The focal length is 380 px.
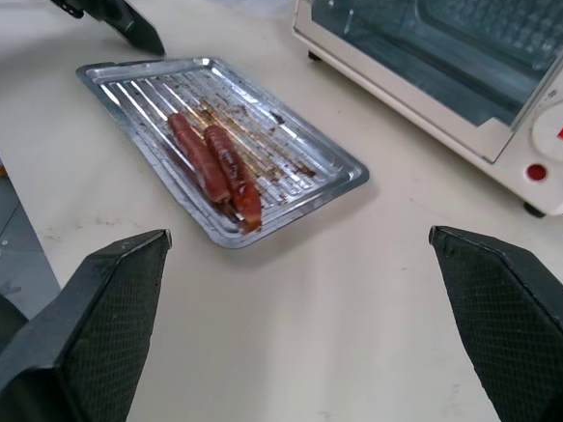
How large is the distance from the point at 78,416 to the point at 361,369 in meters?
0.176

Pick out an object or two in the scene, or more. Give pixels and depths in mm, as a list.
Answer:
- tray [300,166]: 314 mm

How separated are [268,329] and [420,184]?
0.663 feet

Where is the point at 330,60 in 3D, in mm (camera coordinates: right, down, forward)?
(55, -167, 420)

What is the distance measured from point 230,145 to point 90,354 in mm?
233

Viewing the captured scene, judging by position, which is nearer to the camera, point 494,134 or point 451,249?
point 451,249

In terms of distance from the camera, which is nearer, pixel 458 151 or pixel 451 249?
pixel 451 249

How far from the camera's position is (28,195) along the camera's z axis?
0.261 meters

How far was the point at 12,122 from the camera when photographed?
0.310m

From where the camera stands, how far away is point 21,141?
0.970ft

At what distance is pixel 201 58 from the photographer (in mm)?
419

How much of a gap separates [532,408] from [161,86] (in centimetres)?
37.7

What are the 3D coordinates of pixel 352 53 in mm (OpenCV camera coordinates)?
(76, -167, 400)

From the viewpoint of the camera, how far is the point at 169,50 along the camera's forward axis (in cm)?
44.6

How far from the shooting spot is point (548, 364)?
0.060m

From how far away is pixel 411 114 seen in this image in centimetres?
36.1

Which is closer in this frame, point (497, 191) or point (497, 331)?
point (497, 331)

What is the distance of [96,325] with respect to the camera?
63mm
